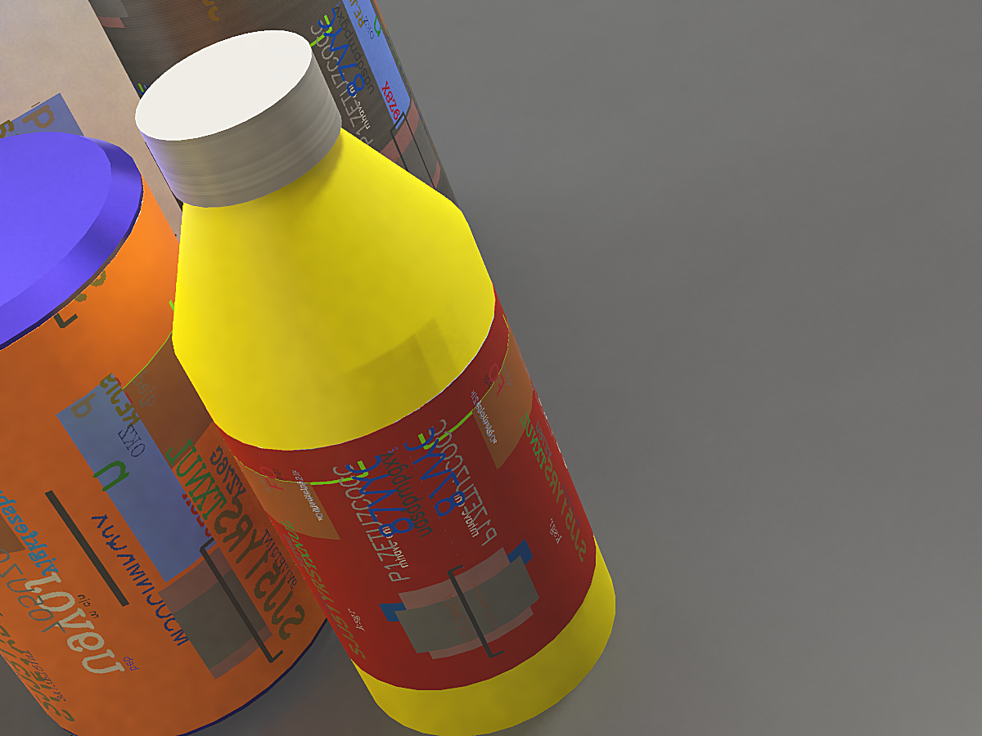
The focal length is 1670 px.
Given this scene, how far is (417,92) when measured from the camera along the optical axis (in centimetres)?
52.4

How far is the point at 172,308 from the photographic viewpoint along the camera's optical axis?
309 millimetres

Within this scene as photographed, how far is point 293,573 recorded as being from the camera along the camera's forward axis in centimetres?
34.5

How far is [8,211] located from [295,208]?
0.242 ft

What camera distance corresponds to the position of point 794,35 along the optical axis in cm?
48.0

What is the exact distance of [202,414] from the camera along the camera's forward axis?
1.039 feet

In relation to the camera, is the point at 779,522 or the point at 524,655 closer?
the point at 524,655

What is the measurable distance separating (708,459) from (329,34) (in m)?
0.133

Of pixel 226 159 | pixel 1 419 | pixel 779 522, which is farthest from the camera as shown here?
pixel 779 522

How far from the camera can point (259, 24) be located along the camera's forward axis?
14.98 inches

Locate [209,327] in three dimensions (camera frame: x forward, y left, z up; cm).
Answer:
(27.3, 4.6, 0.7)

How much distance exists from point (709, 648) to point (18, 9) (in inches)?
7.73

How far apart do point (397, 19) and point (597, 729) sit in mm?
315

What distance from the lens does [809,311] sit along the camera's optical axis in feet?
1.273

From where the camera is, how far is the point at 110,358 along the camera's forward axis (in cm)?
29.6

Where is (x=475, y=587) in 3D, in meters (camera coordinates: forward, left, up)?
(0.301, 0.003, -0.040)

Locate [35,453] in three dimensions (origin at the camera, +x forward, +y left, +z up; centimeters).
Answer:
(29.5, 8.0, -1.5)

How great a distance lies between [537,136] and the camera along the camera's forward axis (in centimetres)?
48.3

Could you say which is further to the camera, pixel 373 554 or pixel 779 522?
pixel 779 522

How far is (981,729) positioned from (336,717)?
0.127 meters

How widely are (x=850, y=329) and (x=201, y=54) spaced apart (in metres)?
0.172

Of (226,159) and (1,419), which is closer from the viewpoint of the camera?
(226,159)

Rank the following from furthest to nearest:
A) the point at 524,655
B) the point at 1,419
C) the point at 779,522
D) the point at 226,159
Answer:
the point at 779,522
the point at 524,655
the point at 1,419
the point at 226,159
